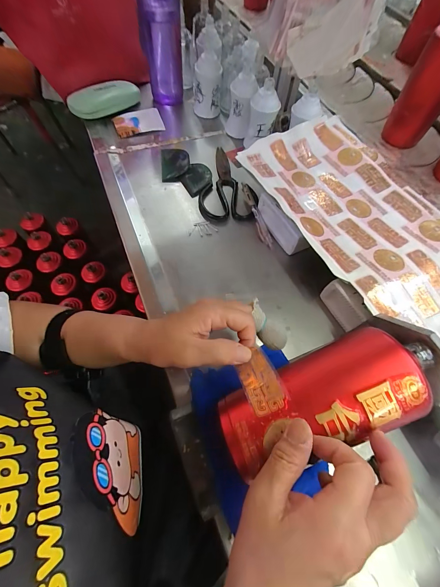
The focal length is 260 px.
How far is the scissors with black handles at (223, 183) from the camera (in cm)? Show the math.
Opposite edges: (220, 147), (220, 223)
Real size ≈ 14.3 cm
Size in the image = 223 − 147 = 76 px
Depth = focal length × real size / size in the image = 260 × 14.3 / 76 = 48.9 cm
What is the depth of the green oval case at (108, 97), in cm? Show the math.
Opposite edges: (69, 109), (140, 90)
Real size ≈ 15.5 cm
Size in the image = √((140 − 69)² + (109 − 90)²) = 73 px
Depth = focal length × real size / size in the image = 260 × 15.5 / 73 = 55.2 cm
